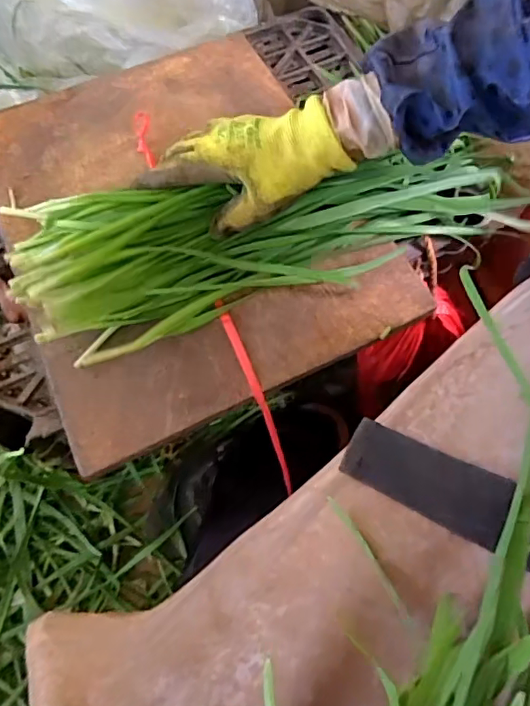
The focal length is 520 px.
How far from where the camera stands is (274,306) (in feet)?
1.381

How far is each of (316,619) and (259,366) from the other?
0.189 m

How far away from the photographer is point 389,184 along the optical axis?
1.425 feet

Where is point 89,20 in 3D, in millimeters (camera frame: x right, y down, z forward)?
(-242, -463, 650)

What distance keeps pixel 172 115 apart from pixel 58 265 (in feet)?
0.701

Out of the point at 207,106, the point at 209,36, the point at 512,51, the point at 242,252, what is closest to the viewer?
the point at 512,51

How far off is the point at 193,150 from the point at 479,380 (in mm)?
257

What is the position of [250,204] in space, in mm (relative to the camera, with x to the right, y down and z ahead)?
(-11, -117, 379)

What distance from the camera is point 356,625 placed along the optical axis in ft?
0.811

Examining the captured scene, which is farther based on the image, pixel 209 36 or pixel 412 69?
pixel 209 36

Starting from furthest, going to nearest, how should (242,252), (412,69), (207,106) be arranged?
(207,106)
(242,252)
(412,69)

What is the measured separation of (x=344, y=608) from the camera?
250 mm

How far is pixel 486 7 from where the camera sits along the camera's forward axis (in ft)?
0.973

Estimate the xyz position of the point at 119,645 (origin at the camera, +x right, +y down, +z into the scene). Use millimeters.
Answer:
(-83, 160, 334)

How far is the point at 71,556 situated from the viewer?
2.000 feet

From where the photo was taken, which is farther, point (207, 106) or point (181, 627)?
point (207, 106)

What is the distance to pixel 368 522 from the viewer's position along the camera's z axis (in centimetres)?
26.7

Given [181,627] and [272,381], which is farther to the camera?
[272,381]

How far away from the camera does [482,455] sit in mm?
261

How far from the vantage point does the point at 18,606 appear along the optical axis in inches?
23.44

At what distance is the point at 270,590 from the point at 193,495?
1.106ft

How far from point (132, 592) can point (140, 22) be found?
0.727m

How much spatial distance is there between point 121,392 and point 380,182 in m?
0.273
